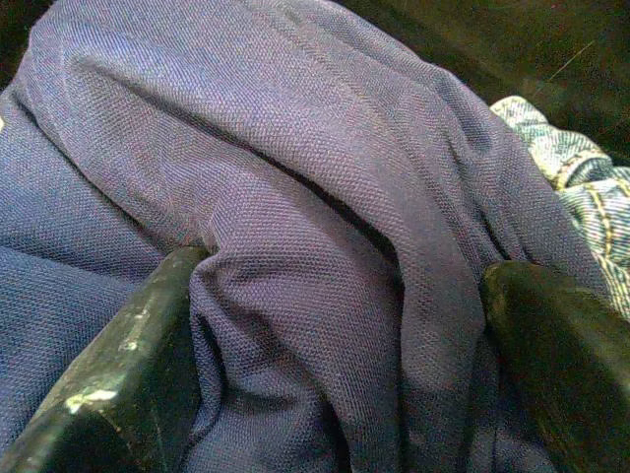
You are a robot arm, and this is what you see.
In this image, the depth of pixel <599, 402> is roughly 6.3 centimeters.
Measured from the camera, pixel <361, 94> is 9.1 centimeters away.
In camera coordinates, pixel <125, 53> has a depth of 8.3 centimeters.
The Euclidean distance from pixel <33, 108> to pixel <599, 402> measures 13.3 centimeters.
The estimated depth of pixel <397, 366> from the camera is 7.6 centimeters.
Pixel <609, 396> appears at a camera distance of 6.2 centimeters.
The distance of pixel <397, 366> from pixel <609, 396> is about 3.3 centimeters.
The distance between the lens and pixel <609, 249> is 11.1 centimeters.
